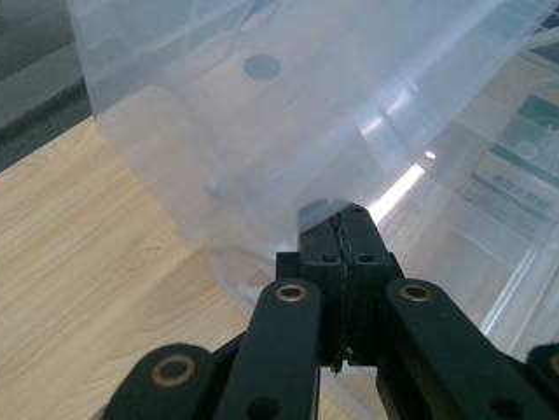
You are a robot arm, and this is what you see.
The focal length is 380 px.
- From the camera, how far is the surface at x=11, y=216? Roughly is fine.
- 0.37 meters
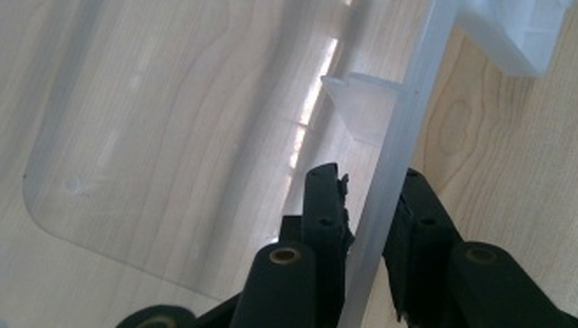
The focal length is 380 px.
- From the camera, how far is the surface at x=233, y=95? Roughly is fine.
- 0.19 meters
